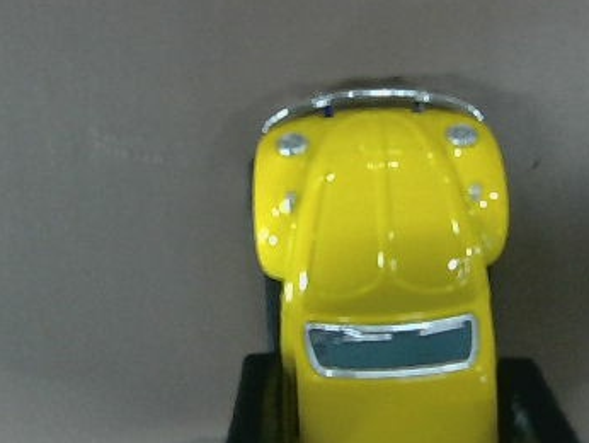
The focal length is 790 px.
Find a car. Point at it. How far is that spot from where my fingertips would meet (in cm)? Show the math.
Where the fingertips would meet: at (389, 403), depth ≈ 16.0 cm
Car: at (378, 184), depth ≈ 14.9 cm
Forward = object depth - fingertip depth = 14.9 - 16.0 = -1.1 cm
Right of the fingertips ≈ -0.3 cm
Down from the fingertips ≈ -4.5 cm
Distance = √(forward² + right² + down²) = √((-1.1)² + (-0.3)² + (-4.5)²) = 4.6 cm
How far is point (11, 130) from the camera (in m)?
0.160
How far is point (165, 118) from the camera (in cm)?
16.4
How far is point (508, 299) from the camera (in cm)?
17.4
